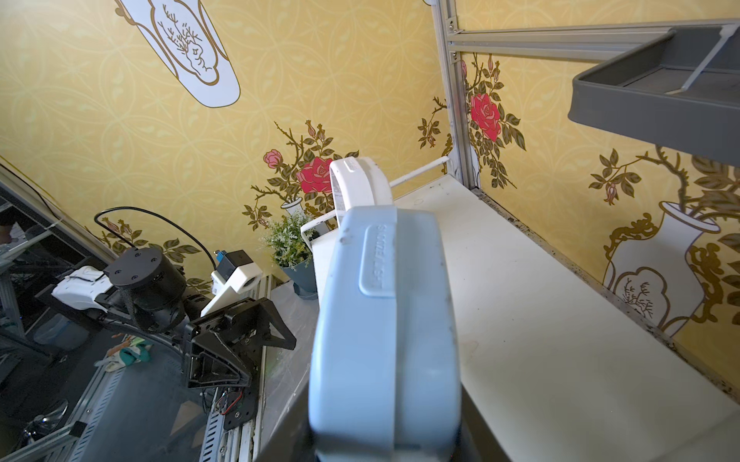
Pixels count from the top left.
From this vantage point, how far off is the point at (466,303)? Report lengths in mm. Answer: 206 millimetres
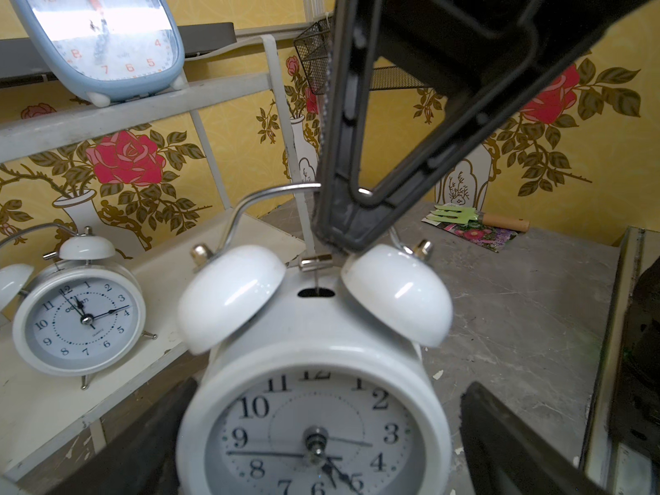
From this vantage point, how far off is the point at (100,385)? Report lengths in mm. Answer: 217 millimetres
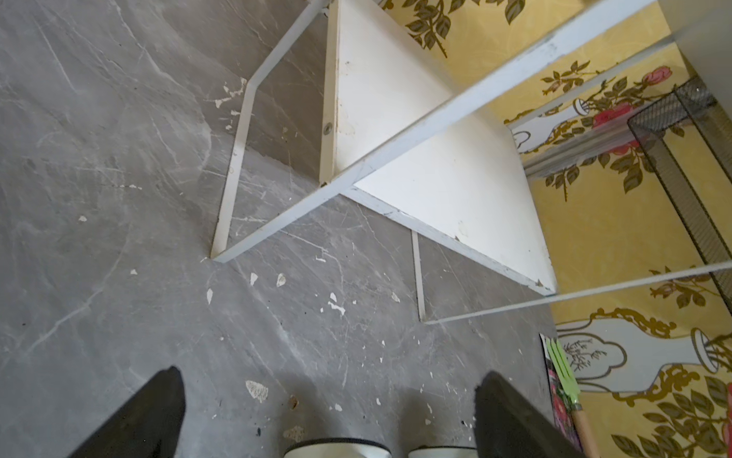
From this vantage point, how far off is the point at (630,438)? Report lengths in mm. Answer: 728 millimetres
